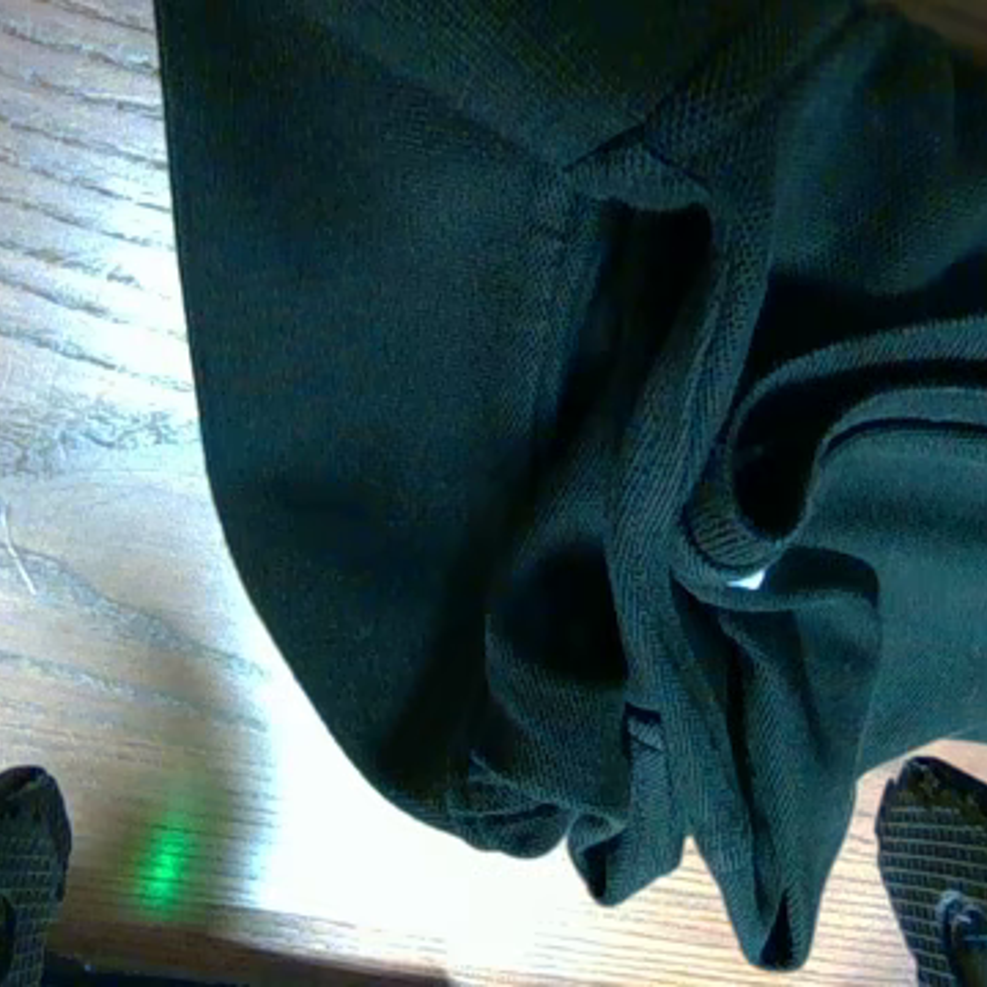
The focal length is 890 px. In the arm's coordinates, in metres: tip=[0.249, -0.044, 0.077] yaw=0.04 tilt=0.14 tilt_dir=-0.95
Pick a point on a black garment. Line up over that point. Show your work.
Black garment: pixel (697, 398)
Going straight down, the gripper lands at: (439, 449)
Gap right in the image ≈ 0.039 m
Gap up in the image ≈ 0.020 m
Image right, in the arm's axes = (cos(yaw), sin(yaw)) = (cos(0.04), sin(0.04)) = (0.999, 0.040)
Image up, in the arm's axes = (-sin(yaw), cos(yaw)) = (-0.040, 0.999)
Move = gap right × image right + gap up × image up = 0.039 × (0.999, 0.040) + 0.020 × (-0.040, 0.999) = (0.038, 0.022) m
New position = tip + move = (0.249, -0.044) + (0.038, 0.022) = (0.287, -0.022) m
Length of the move = √(0.038² + 0.022²) = 0.044 m
Already lined up (within 0.02 m)? 0.044 ≥ 0.02, so no
